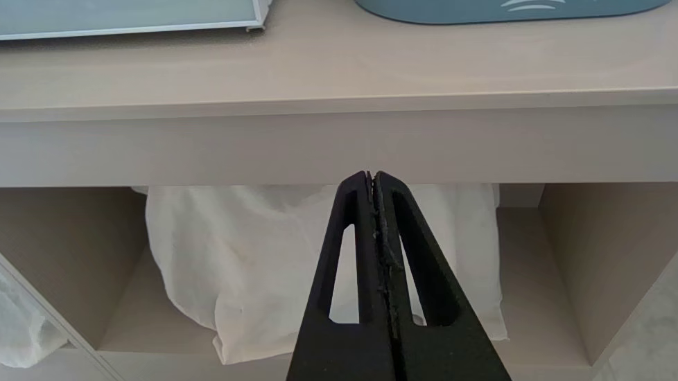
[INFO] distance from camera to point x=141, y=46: 462 mm
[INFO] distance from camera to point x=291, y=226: 634 mm
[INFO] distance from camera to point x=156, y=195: 617 mm
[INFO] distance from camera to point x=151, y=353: 753 mm
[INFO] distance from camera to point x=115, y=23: 449 mm
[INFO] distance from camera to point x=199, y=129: 403 mm
